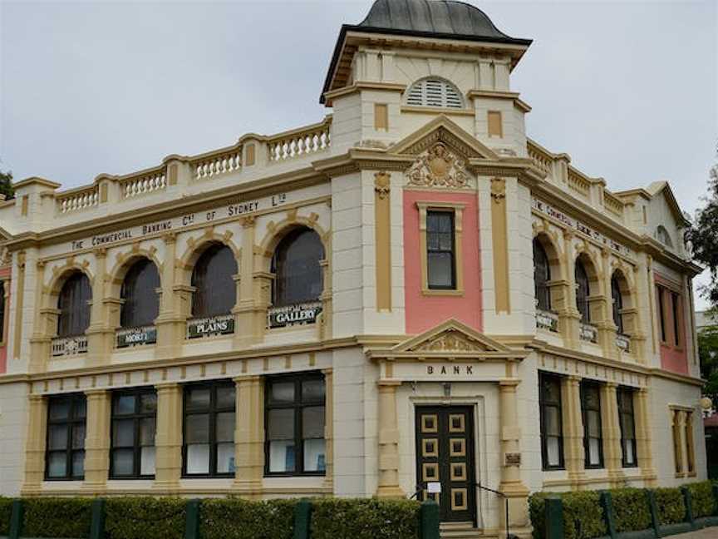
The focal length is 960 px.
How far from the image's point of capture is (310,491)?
22578mm

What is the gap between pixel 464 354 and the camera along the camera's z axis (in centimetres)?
2169

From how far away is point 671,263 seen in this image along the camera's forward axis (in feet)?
110

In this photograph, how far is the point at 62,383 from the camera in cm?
2800

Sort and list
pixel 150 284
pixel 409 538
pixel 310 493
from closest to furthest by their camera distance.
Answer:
pixel 409 538 → pixel 310 493 → pixel 150 284

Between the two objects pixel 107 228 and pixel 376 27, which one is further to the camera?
pixel 107 228

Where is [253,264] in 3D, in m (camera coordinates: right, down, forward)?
(-2.72, -0.14, 24.66)

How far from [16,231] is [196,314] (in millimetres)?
7720

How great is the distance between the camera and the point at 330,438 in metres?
22.4

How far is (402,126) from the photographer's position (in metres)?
23.1

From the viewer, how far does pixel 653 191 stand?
32875 mm

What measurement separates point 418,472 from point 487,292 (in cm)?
445

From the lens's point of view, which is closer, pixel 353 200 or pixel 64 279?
pixel 353 200

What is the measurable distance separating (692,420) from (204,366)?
17.9 metres

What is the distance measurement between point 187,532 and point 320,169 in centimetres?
892

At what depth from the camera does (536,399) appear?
2280cm

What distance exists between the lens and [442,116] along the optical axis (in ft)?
75.3

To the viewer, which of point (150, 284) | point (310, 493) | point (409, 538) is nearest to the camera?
point (409, 538)

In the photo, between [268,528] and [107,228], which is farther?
[107,228]

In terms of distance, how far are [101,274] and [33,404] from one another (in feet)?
14.9

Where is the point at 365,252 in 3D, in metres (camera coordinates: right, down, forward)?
(0.14, -0.39, 22.14)

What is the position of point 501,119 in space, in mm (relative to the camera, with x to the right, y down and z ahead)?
(3509, -3694, 23688)

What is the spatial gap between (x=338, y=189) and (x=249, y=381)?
5.32m
